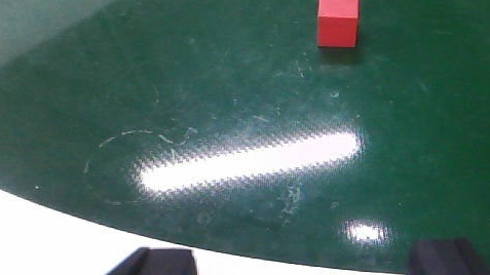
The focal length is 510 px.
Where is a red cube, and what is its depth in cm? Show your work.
Position in the image: (338, 18)
Opposite edges: (317, 19), (359, 19)
Apparent size = 359 - 317 = 42 px
Actual size: about 3.6 cm
Depth = focal length * actual size / apparent size = 510 * 3.6 / 42 = 43.7 cm
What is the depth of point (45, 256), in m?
0.309
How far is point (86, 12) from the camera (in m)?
0.517
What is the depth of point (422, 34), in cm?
48.0
